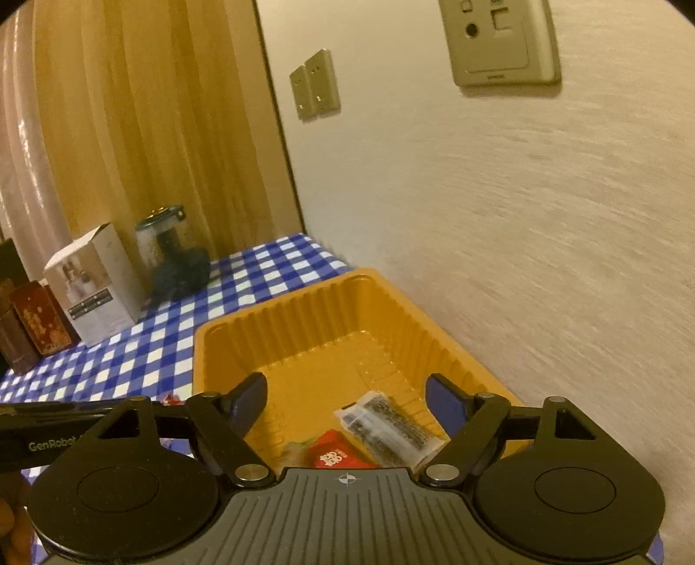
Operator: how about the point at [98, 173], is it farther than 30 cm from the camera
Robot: yep
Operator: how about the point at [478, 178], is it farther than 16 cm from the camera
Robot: yep
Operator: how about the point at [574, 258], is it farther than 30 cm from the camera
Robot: nope
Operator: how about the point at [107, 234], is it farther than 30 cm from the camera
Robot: yep
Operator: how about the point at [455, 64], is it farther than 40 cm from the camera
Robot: nope
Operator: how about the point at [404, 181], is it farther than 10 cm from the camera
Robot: yep
